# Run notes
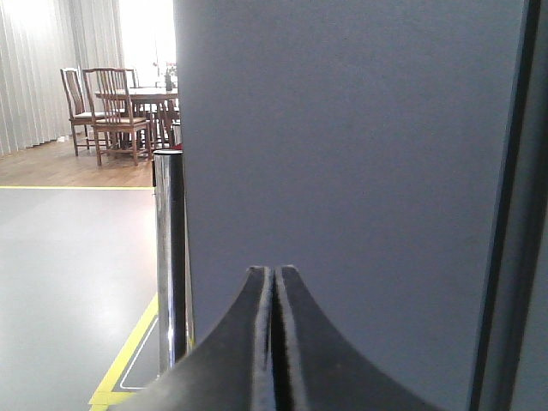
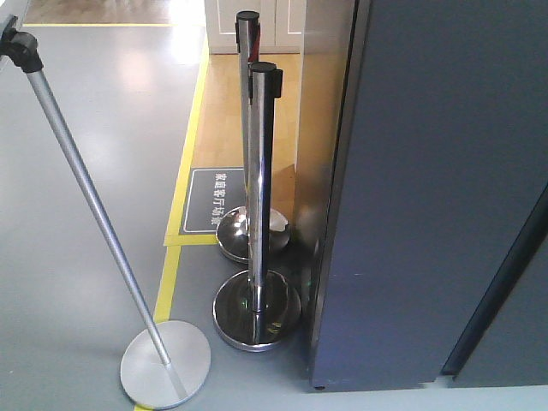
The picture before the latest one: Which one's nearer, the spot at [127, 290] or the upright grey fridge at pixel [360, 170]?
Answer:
upright grey fridge at pixel [360, 170]
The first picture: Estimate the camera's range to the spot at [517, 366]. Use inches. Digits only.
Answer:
23.2
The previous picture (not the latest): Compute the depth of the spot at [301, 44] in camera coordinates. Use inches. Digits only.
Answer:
18.6
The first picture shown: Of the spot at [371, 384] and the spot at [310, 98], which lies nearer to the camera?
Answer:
spot at [371, 384]
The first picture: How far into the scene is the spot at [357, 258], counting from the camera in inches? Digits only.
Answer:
21.4
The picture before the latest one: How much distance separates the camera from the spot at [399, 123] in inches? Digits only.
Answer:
19.3
